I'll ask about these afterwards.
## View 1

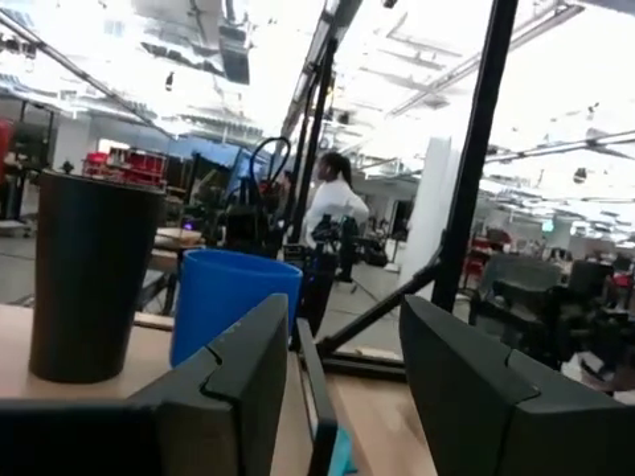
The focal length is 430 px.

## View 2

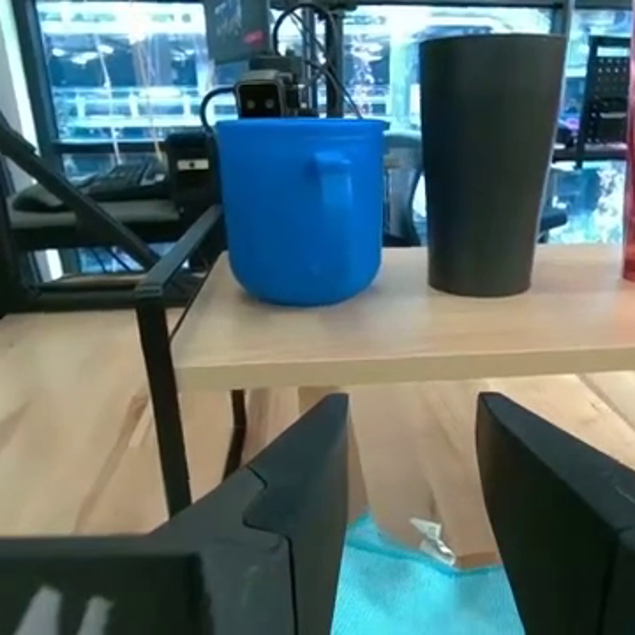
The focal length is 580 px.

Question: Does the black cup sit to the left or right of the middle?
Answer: right

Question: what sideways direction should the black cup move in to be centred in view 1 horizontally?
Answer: right

